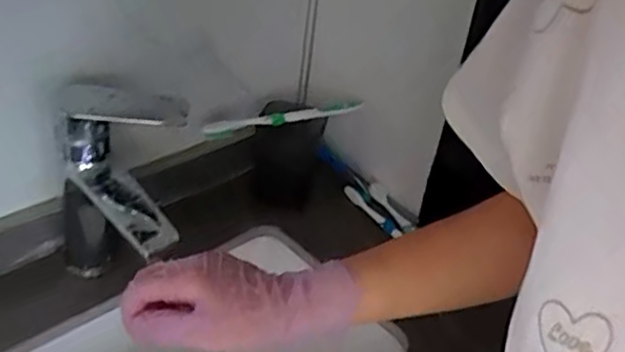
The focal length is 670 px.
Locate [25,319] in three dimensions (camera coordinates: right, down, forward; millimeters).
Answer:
(-259, 130, 600)

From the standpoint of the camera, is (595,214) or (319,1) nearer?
(595,214)

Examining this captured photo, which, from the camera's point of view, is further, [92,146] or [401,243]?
[92,146]

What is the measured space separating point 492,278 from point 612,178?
0.231 metres

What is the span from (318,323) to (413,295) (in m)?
0.067

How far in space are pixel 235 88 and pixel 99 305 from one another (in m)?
0.274

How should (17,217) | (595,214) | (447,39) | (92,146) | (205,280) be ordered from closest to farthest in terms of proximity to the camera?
(595,214) → (205,280) → (92,146) → (17,217) → (447,39)

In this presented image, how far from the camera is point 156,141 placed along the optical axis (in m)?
0.686

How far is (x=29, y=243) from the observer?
60.9 cm

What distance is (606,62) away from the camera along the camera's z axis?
9.10 inches

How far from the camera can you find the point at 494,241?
0.444m

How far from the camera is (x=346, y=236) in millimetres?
797

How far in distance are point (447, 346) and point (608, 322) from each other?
0.360 m

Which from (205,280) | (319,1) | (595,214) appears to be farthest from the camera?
(319,1)

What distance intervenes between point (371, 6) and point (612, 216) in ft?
1.855

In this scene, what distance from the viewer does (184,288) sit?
17.04 inches

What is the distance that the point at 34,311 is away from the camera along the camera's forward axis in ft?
2.002

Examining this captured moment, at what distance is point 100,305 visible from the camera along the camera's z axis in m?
0.584

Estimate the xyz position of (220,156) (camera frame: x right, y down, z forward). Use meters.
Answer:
(-0.100, -0.021, 0.724)

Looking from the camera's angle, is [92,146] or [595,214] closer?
[595,214]

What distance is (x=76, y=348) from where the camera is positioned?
1.952 feet

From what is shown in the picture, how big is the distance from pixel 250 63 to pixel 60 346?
0.343 metres

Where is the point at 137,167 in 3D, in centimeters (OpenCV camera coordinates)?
(-17.8, -0.9, 67.6)
